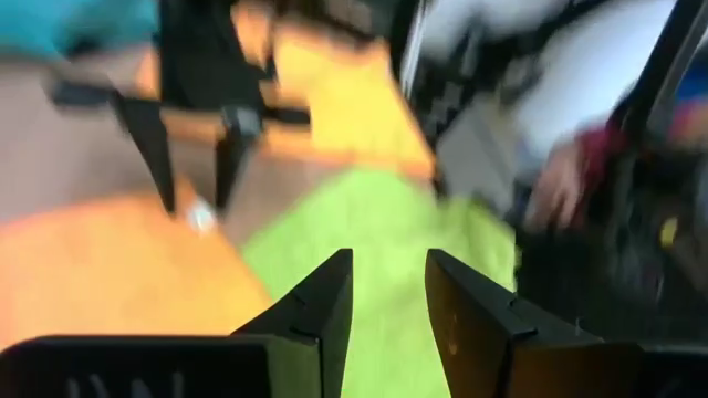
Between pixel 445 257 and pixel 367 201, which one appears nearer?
pixel 445 257

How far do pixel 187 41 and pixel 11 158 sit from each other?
0.516ft

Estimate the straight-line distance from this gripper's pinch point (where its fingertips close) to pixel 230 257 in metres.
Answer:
0.22

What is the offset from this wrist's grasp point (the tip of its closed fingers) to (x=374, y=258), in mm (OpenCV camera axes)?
(8, 37, 254)

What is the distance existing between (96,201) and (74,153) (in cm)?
5.3

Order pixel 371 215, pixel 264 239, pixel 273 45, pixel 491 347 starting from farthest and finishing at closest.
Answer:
1. pixel 273 45
2. pixel 371 215
3. pixel 264 239
4. pixel 491 347

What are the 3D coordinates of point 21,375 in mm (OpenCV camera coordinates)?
(-34, 18, 36)

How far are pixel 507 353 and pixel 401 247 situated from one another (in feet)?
1.10

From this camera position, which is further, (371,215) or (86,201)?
(371,215)

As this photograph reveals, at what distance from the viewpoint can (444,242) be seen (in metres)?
0.43

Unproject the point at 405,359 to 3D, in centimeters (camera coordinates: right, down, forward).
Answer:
(4.1, 13.1, 29.9)

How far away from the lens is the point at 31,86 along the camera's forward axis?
308 millimetres

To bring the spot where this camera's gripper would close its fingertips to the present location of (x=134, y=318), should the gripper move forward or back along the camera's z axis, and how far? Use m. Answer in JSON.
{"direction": "forward", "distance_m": 0.124}

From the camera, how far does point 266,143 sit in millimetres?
401

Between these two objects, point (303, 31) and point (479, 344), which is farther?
point (303, 31)

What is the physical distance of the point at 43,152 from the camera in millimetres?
277

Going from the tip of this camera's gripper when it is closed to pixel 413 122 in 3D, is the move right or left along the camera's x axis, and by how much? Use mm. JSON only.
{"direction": "right", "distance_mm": 84}

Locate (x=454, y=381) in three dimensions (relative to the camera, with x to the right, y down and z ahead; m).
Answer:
(0.024, 0.043, 0.086)

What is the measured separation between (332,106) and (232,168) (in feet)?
0.79

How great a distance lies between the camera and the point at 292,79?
0.52 m

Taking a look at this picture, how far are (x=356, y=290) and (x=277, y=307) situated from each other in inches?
10.52

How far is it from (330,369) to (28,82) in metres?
0.40

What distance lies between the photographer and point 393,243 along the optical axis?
0.39m

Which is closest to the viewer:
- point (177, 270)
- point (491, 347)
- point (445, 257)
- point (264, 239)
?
point (491, 347)

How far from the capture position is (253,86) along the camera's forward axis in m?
0.25

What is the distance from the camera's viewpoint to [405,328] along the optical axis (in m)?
0.32

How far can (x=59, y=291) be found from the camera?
0.23 meters
